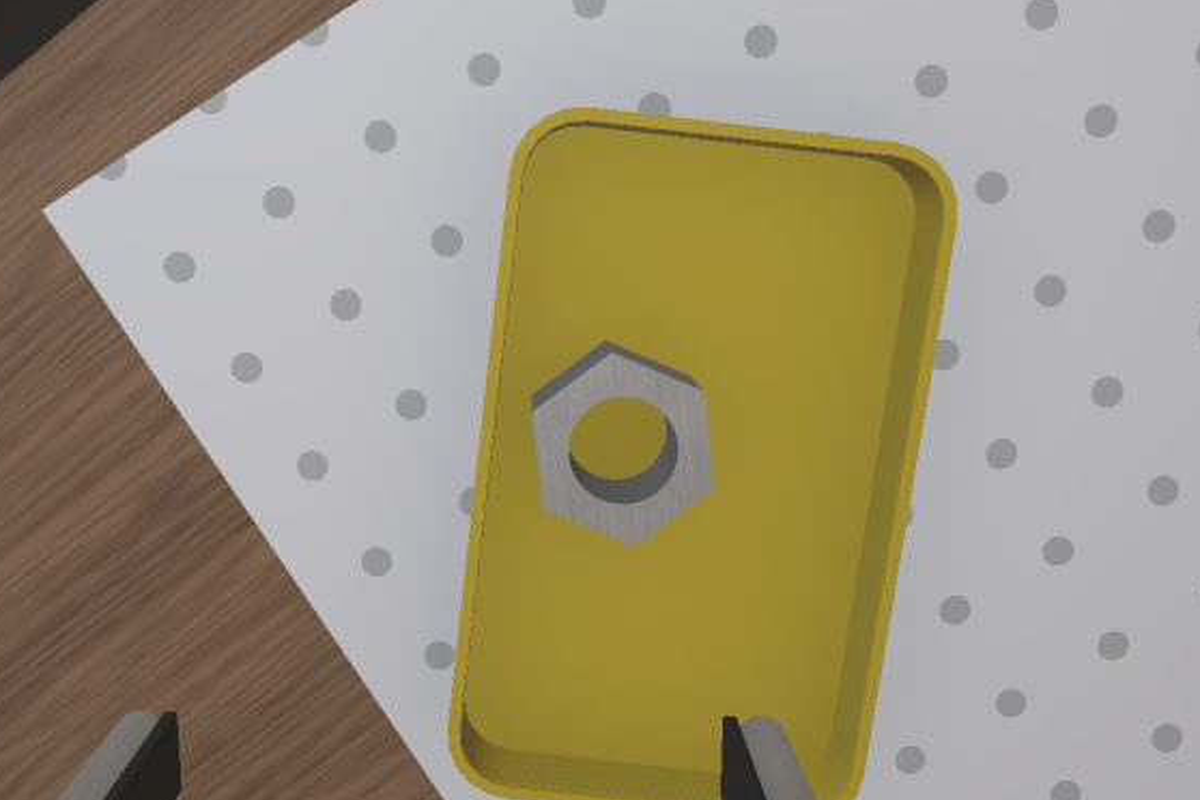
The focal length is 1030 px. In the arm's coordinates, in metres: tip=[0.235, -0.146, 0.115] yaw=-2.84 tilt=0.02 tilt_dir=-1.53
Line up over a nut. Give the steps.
Nut: pixel (637, 493)
Where the gripper would land: (493, 458)
Offset right in the picture ≈ 0.033 m
Offset up in the picture ≈ -0.004 m
Picture right, in the arm's axes = (cos(yaw), sin(yaw)) = (cos(-2.84), sin(-2.84)) = (-0.955, -0.297)
Picture up, in the arm's axes = (-sin(yaw), cos(yaw)) = (0.297, -0.955)
Move = offset right · picture right + offset up · picture up = 0.033 · (-0.955, -0.297) + (-0.004) · (0.297, -0.955) = (-0.033, -0.006) m
Goal = tip + move = (0.235, -0.146) + (-0.033, -0.006) = (0.202, -0.152) m
Distance to move = √((-0.033)² + (-0.006)²) = 0.034 m
Lined up already (within 0.02 m)? 0.034 ≥ 0.02, so no
